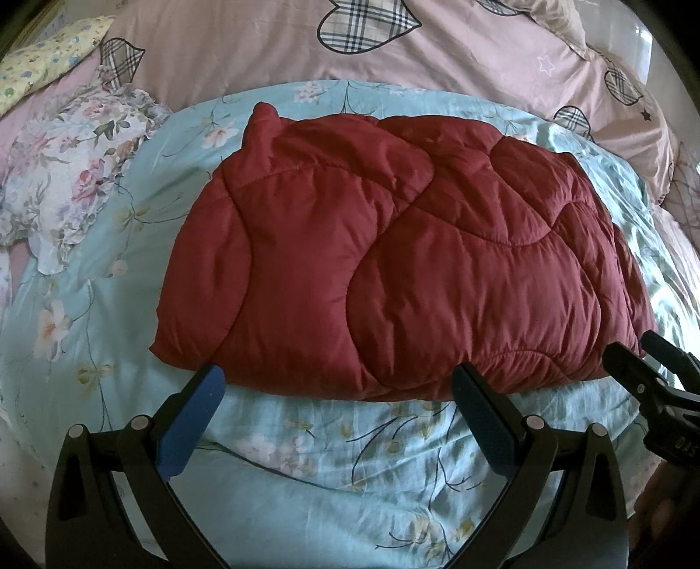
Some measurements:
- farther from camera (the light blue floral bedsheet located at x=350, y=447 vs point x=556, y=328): light blue floral bedsheet located at x=350, y=447
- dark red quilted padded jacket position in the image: x=394, y=263
